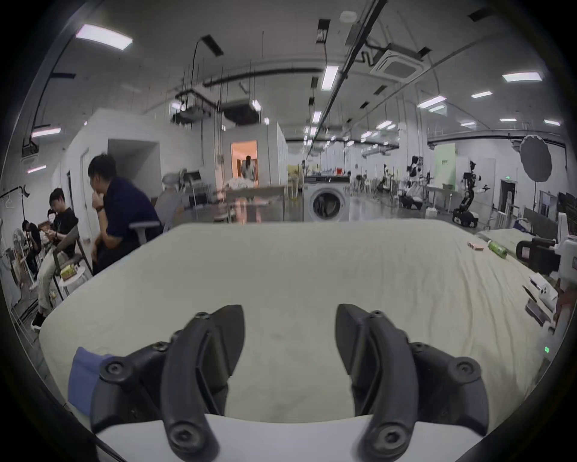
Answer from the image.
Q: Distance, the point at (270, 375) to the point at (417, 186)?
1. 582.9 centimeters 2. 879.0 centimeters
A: 1. 582.9 centimeters
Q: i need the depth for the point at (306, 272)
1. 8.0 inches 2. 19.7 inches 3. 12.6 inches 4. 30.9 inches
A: 2. 19.7 inches
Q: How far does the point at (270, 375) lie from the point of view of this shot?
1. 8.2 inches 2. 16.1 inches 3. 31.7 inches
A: 1. 8.2 inches
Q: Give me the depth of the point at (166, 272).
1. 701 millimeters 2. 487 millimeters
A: 2. 487 millimeters
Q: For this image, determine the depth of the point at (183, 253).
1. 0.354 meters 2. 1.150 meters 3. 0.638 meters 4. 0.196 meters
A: 3. 0.638 meters
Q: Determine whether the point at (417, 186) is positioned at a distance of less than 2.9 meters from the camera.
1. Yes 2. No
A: 2. No
